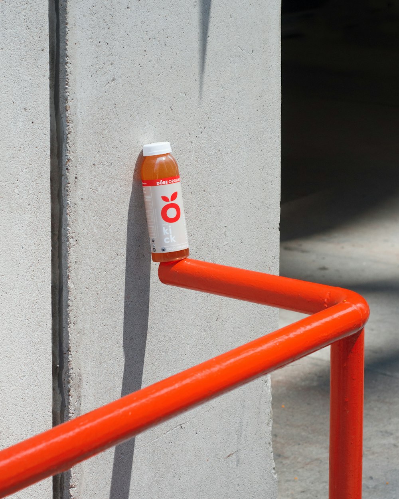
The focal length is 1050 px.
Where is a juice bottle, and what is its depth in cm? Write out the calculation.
Position in the image: (164, 204)
Edge pixels: (156, 142), (171, 261)
Size in pixels = √((171 − 156)² + (261 − 142)²) = 120 px
Actual size ≈ 18.8 cm
Depth = focal length × actual size / size in pixels = 1050 × 18.8 / 120 = 164.5 cm
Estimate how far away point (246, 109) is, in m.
1.903
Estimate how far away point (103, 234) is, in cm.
165.5
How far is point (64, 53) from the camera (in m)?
1.557
